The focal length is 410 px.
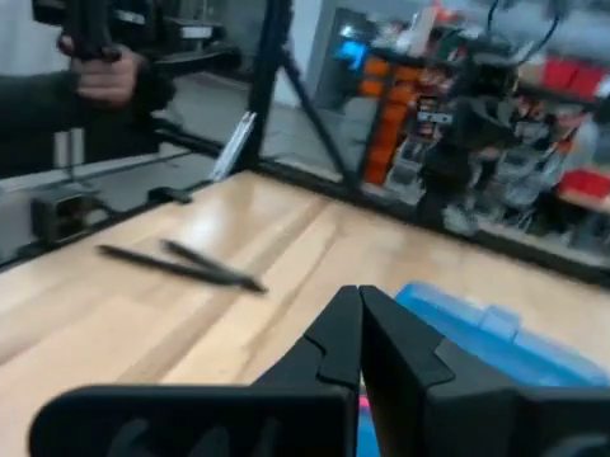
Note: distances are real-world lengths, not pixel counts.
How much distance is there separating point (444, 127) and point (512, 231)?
380mm

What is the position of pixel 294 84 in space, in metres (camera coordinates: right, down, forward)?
(-0.019, -0.262, 0.750)

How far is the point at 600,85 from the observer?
202.5cm

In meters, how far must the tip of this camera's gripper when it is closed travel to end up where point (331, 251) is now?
0.46

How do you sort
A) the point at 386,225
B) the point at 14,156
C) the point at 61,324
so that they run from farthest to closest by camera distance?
the point at 14,156
the point at 386,225
the point at 61,324

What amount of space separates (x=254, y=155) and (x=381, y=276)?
1.276ft

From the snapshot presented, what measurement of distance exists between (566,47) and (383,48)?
264.5cm

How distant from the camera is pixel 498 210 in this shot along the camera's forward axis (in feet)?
7.47

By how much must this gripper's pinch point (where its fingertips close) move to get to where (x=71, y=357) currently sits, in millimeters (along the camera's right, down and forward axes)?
(-181, 74, 189)

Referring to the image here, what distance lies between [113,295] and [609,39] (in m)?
5.08

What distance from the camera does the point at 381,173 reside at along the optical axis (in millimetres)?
2783

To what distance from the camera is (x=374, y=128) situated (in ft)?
8.95

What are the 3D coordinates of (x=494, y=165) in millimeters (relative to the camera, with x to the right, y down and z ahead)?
(1058, -350, 2255)

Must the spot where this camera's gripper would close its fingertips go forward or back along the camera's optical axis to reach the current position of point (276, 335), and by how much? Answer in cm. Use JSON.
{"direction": "forward", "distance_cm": 26.8}

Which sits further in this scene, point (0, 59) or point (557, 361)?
point (0, 59)

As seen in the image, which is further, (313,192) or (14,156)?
(14,156)

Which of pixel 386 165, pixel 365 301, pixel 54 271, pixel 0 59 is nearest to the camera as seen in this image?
pixel 365 301

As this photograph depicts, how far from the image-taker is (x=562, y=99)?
2.08 meters

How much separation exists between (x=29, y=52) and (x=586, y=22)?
469.9 centimetres

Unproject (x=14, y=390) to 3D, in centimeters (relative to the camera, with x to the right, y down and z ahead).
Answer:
(-18.4, 10.3, 26.4)

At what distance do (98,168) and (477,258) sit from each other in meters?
2.86

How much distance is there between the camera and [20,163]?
2.32m

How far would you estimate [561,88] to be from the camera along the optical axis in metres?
2.08

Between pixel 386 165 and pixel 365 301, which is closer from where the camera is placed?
pixel 365 301

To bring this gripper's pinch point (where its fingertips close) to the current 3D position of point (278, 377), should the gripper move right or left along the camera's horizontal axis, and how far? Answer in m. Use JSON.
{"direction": "left", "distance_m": 0.018}

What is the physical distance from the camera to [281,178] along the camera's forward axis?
0.80 meters

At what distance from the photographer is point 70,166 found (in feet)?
8.84
